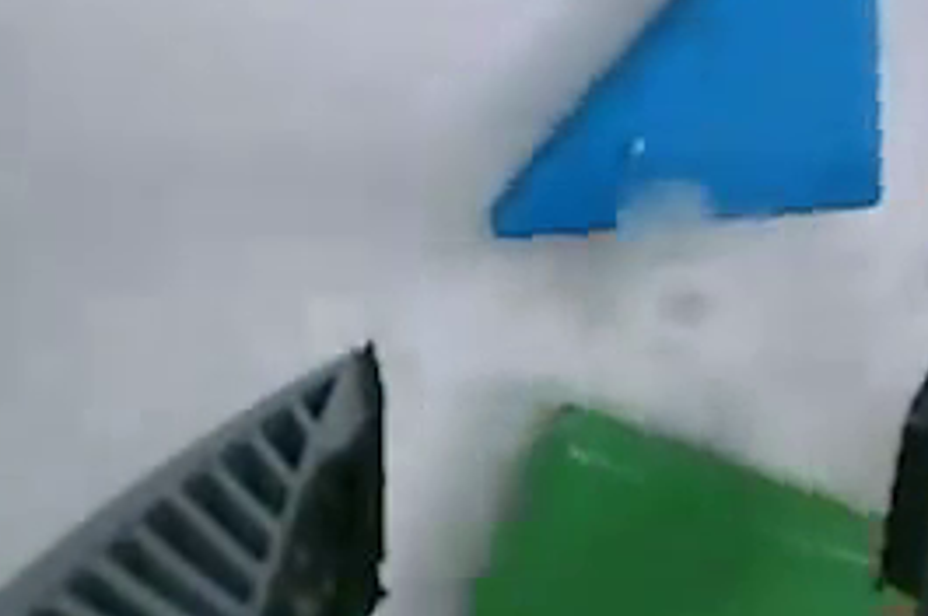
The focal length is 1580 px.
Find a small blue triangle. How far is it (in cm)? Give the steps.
Position in the image: (737, 78)
Edge pixels: (663, 5), (881, 197)
Size in pixels = √((881 - 663)² + (197 - 5)²) = 290 px
Actual size ≈ 2.5 cm
Depth = focal length · actual size / size in pixels = 1580 · 2.5 / 290 = 13.6 cm
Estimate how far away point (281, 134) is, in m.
0.139
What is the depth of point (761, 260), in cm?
14.3
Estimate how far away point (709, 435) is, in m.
0.151
